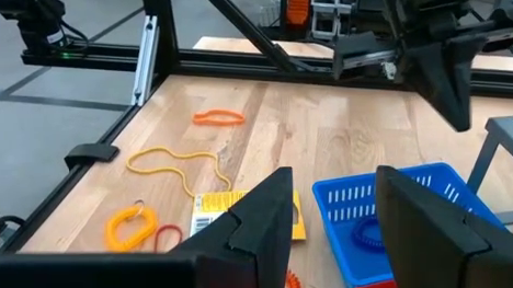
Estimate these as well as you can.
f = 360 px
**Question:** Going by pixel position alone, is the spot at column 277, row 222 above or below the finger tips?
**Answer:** Below.

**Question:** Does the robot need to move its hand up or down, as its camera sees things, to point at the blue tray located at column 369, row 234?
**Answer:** Down.

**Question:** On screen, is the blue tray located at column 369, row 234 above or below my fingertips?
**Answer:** Below.

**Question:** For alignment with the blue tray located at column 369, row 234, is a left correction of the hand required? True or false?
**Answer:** False.

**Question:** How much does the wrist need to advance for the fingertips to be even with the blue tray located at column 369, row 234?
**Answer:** 20.1 centimetres.

